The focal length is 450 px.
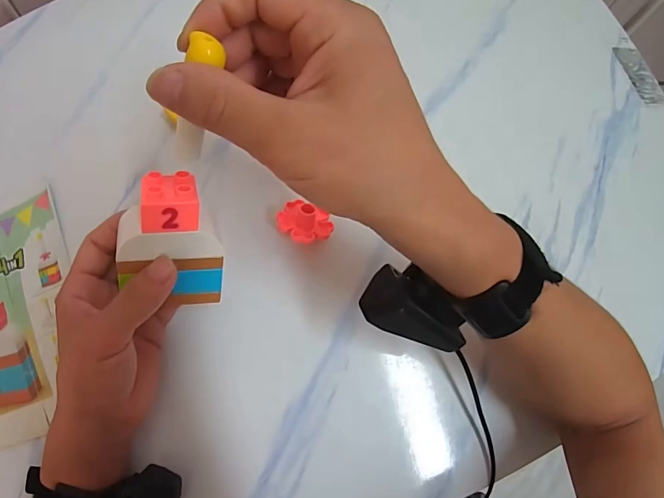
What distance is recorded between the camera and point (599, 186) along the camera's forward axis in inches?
15.08

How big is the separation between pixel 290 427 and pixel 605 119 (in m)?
0.444

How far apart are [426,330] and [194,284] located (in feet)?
0.459

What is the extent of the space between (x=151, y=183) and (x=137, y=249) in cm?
3.9

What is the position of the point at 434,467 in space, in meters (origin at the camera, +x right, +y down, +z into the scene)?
(0.081, 0.160, 0.301)

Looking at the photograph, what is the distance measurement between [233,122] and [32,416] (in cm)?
28.4

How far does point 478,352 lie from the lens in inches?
12.78

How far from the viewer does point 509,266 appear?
0.635ft

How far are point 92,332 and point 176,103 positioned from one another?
0.140 meters

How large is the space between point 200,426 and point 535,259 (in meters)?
0.239

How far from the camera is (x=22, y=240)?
11.87 inches

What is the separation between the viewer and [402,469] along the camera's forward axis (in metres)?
0.299

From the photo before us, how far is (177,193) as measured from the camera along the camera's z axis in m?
0.227

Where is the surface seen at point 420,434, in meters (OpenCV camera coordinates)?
(0.069, 0.135, 0.308)

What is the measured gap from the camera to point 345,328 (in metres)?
0.321

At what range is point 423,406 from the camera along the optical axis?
314mm

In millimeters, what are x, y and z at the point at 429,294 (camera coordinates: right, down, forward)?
(53, 23, 236)

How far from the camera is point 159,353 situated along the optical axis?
0.289 meters
